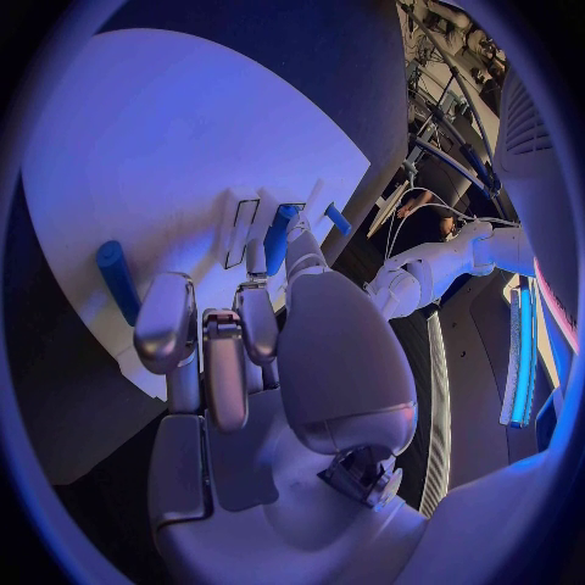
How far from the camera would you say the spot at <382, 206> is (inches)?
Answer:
It's roughly 51.6 inches from the lens.
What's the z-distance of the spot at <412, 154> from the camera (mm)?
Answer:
Depth: 796 millimetres.
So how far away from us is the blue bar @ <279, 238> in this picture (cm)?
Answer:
Around 13.5 centimetres.
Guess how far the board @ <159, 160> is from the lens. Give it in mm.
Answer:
Estimated at 52 millimetres.
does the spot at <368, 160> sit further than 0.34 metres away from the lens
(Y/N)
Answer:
N
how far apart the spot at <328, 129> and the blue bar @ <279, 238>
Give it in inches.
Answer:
Roughly 3.7 inches in a straight line.
